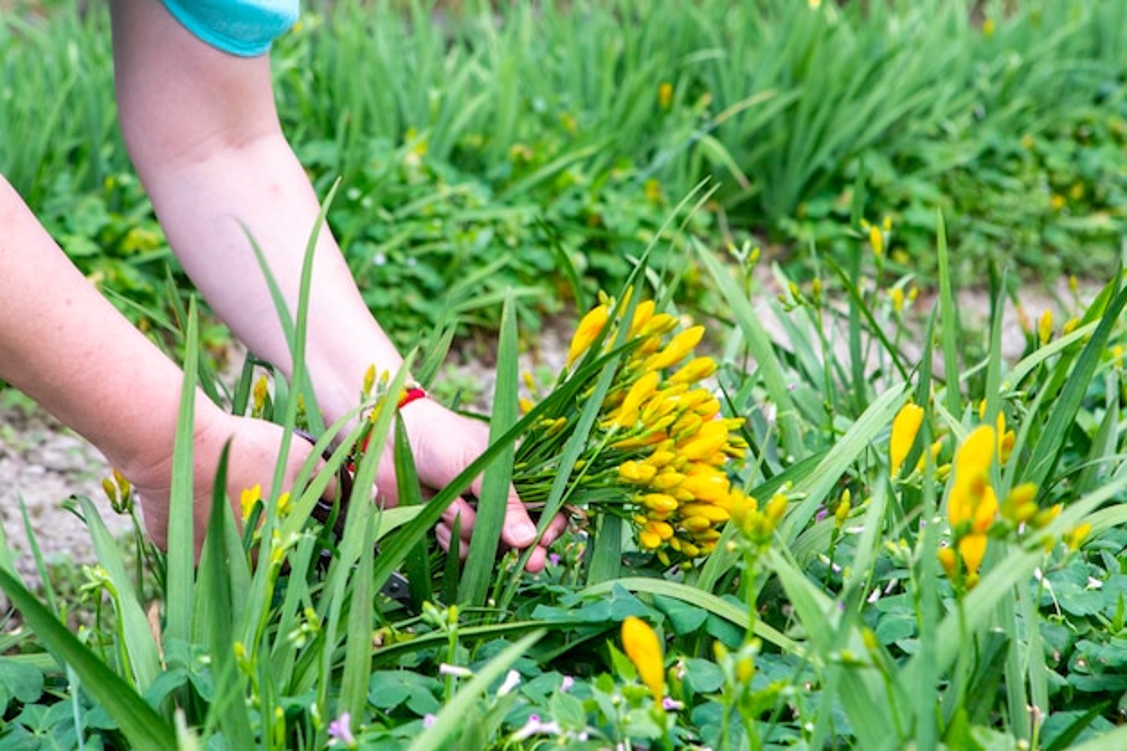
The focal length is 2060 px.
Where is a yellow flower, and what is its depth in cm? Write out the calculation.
Position in the image: (971, 474)
Opposite edges: (956, 533), (985, 425)
Size in the image = √((985 - 956)² + (533 - 425)²) = 112 px
Real size ≈ 5.7 cm
Distance from the camera = focal length · real size / size in the image = 2060 · 5.7 / 112 = 104.8 cm
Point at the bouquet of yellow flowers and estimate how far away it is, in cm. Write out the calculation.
Position in the image: (640, 431)
Opposite edges: (593, 312), (690, 560)
Size in the image = √((690 - 593)² + (560 - 312)²) = 266 px
Real size ≈ 17.8 cm
Distance from the camera = focal length · real size / size in the image = 2060 · 17.8 / 266 = 137.8 cm
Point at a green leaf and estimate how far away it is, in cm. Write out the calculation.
Position in the image: (497, 469)
Opposite edges: (476, 606), (512, 303)
Size in the image = √((512 - 476)² + (606 - 303)²) = 305 px
Real size ≈ 20.2 cm
Distance from the camera = focal length · real size / size in the image = 2060 · 20.2 / 305 = 136.4 cm
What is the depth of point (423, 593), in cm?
137.6
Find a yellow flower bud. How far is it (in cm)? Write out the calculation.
Position in the image: (645, 654)
Opposite edges: (631, 616), (659, 705)
Size in the image = √((659 - 631)² + (705 - 616)²) = 93 px
Real size ≈ 4.7 cm
Distance from the camera = focal length · real size / size in the image = 2060 · 4.7 / 93 = 104.1 cm
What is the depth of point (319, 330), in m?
1.51
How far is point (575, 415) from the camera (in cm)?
141.2
